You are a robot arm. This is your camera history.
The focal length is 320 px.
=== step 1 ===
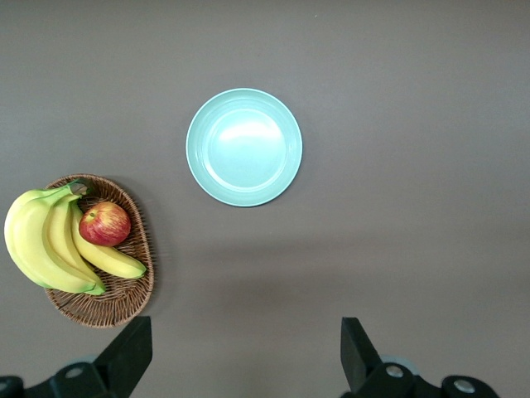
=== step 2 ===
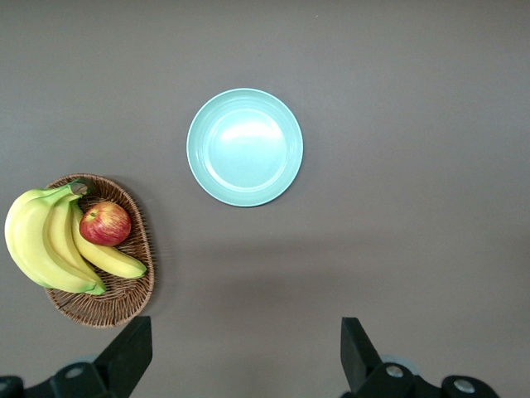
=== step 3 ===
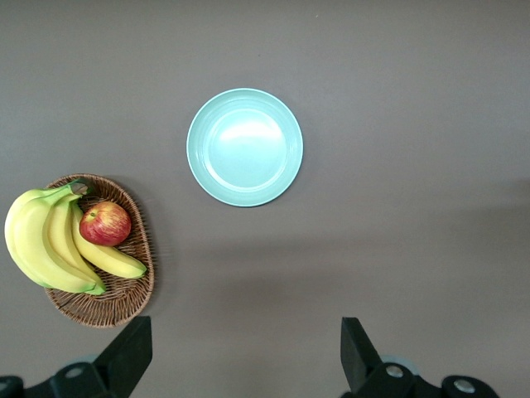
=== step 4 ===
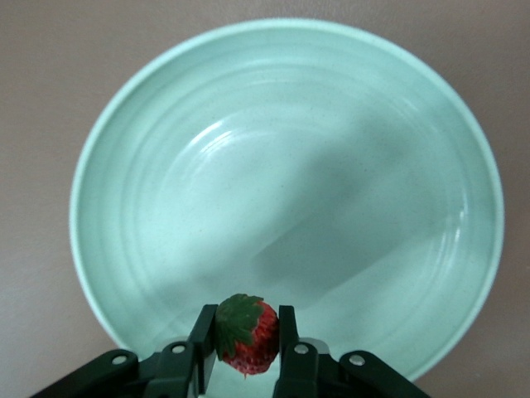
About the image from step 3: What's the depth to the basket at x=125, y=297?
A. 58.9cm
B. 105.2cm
A.
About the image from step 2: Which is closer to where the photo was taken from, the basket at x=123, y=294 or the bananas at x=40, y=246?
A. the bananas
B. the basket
A.
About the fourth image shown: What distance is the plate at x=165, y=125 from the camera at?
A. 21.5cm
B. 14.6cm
B.
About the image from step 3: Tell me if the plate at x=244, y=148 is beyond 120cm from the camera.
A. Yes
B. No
B.
